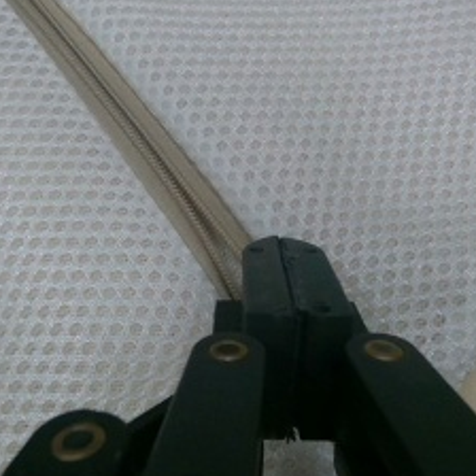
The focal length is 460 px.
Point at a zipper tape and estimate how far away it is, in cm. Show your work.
Location: (139, 156)
Opposite edges: (119, 148), (159, 120)
Size in the image = √((159 - 119)² + (148 - 120)²) = 49 px
Physical size ≈ 1.3 cm
Distance from the camera = focal length × physical size / size in the image = 460 × 1.3 / 49 = 12.2 cm
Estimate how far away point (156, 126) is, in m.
0.125
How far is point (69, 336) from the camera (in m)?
0.110
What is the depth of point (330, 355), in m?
0.072
